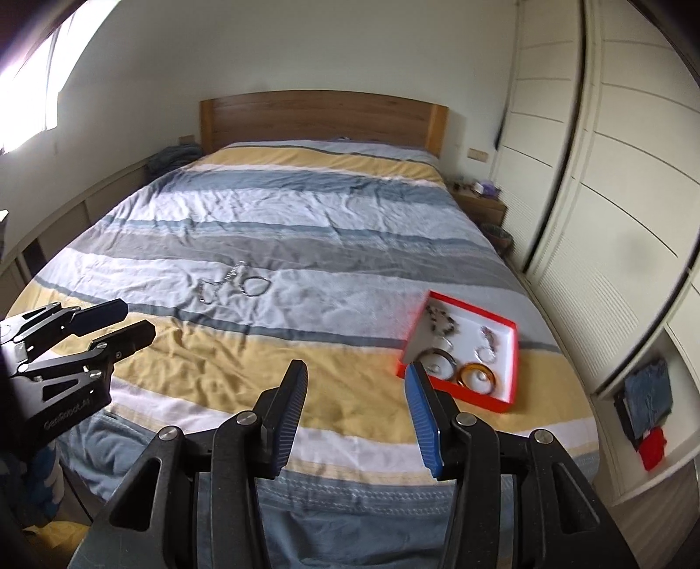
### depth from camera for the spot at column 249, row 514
4.2 centimeters

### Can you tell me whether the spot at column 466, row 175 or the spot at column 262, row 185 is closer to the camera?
the spot at column 262, row 185

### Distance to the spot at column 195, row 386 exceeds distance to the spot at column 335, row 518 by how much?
10.2 centimeters

